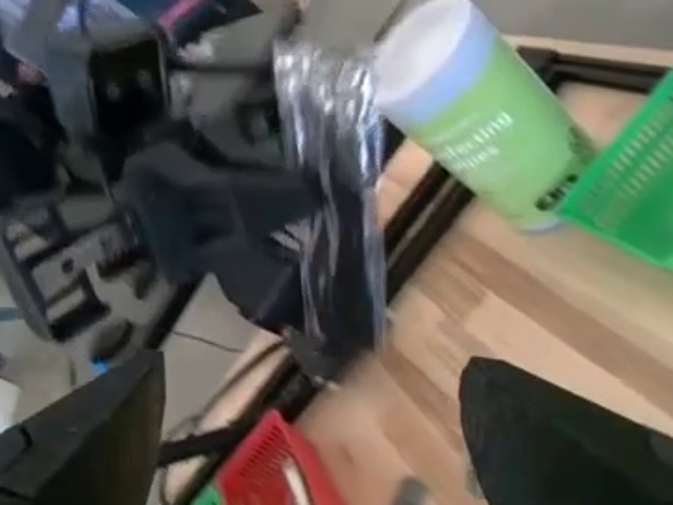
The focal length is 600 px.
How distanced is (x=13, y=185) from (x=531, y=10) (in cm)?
223.6

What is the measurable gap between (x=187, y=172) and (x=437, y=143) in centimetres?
31.7

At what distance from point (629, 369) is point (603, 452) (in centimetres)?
45.0

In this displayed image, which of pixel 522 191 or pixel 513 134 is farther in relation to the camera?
pixel 522 191

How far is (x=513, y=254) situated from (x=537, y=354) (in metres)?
0.114

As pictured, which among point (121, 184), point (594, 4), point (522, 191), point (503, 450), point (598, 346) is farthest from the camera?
point (594, 4)

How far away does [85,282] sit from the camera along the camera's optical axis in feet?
0.803

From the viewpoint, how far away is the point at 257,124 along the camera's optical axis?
32.6 centimetres

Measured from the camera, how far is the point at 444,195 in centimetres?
69.8

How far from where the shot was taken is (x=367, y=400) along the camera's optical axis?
25.48 inches

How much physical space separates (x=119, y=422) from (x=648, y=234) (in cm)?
52.5

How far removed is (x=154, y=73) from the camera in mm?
280

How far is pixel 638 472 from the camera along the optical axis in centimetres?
6.8

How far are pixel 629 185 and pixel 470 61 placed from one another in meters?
0.178

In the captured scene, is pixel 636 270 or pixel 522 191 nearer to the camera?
pixel 636 270

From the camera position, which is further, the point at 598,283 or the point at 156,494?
the point at 156,494

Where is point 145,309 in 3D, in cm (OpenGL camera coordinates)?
(-34.4, -10.3, -103.9)

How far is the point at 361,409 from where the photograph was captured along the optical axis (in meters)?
0.646

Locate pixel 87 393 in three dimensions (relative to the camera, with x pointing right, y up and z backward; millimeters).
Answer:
(-35, -20, -79)

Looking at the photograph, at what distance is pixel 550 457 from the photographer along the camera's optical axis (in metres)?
0.082

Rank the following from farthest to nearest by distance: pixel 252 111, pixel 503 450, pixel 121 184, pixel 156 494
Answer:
1. pixel 156 494
2. pixel 252 111
3. pixel 121 184
4. pixel 503 450

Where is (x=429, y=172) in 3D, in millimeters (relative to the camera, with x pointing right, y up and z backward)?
(108, 94, -739)

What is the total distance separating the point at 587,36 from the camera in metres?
1.936
